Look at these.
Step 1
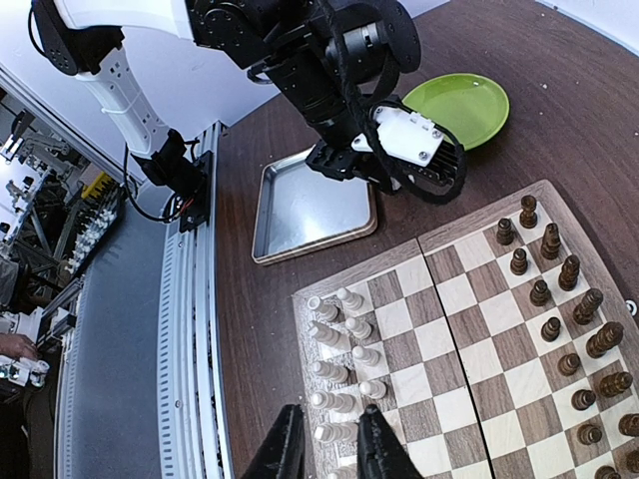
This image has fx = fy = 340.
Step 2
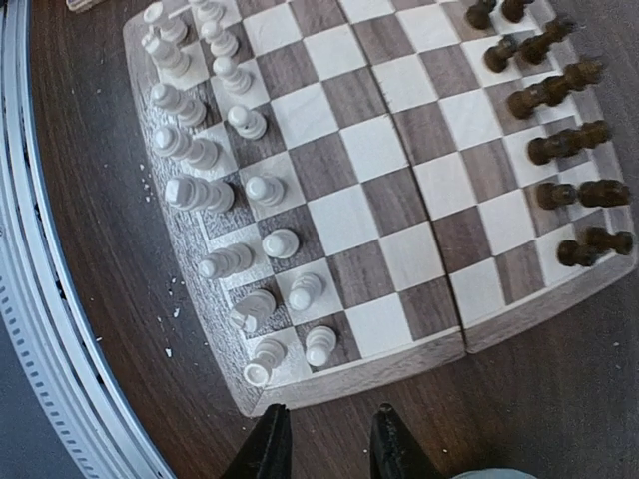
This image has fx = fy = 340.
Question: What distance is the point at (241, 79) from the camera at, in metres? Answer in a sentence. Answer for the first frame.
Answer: The camera is 0.681 m from the point at (241, 79).

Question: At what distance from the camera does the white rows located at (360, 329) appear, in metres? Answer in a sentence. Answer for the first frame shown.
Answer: That's 0.283 m.

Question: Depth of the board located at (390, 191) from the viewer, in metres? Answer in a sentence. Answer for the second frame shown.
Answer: The camera is 0.175 m from the board located at (390, 191).

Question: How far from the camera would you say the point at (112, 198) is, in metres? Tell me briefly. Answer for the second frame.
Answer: Looks like 0.214 m.

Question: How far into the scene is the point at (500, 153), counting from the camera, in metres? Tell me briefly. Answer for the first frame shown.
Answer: 0.339 m or so.

